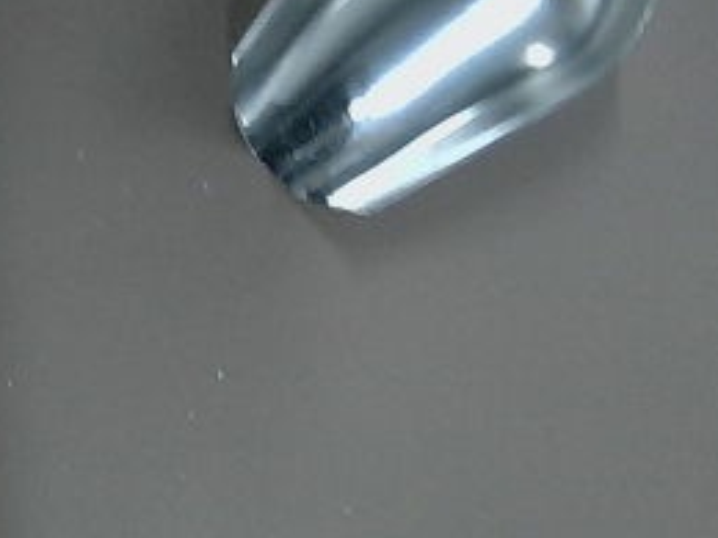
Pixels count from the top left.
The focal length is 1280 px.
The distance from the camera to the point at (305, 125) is 16.5 inches.
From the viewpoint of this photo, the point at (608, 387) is 17.8 inches away.
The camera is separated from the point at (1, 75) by 16.5 inches.
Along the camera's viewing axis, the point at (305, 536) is 17.0 inches out.
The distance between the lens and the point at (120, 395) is 16.7 inches.
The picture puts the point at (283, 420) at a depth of 17.0 inches.
